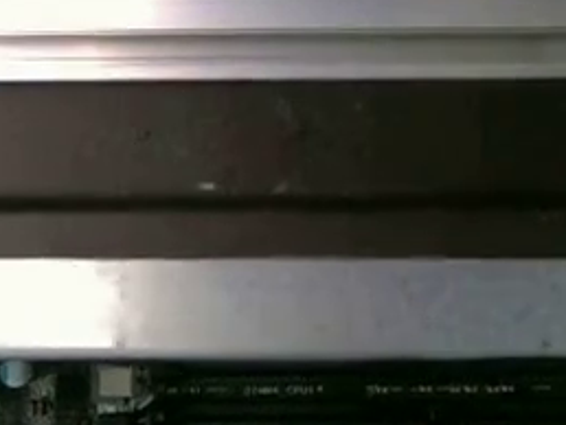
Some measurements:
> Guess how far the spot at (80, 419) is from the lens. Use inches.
8.5 in.
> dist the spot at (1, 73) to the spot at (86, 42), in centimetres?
2.6 cm.
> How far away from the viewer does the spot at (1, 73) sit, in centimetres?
25.3 cm.
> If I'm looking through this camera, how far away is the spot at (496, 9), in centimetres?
23.2 cm.
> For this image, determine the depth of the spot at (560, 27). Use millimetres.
230 mm.
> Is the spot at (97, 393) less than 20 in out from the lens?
Yes.
